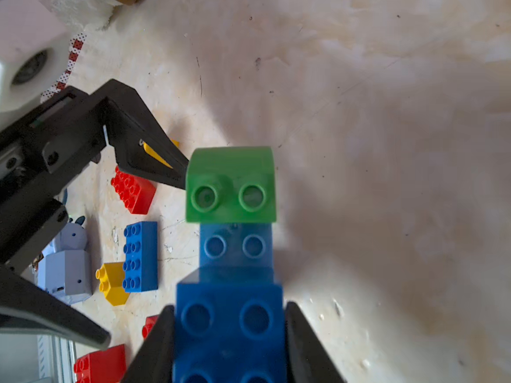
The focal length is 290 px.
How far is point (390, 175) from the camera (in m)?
0.165
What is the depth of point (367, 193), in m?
0.172
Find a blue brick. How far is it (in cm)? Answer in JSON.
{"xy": [141, 233], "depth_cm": 30.1}
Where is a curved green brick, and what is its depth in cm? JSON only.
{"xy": [228, 172], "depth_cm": 10.6}
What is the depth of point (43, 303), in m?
0.126
